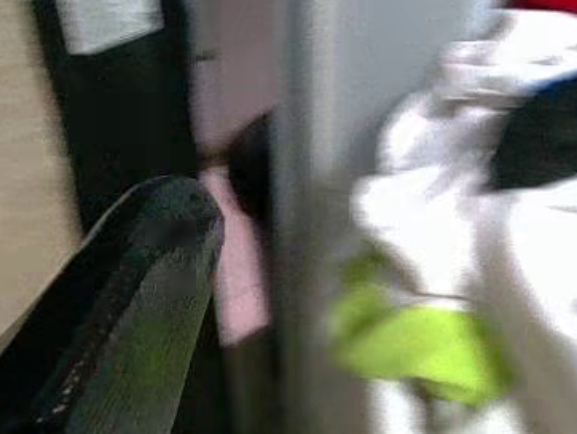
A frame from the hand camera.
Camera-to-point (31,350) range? Looks like 6.6 cm.
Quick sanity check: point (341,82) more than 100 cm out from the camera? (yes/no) no
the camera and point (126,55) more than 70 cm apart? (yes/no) no
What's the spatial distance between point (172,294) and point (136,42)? Around 41.4 cm, point to point.
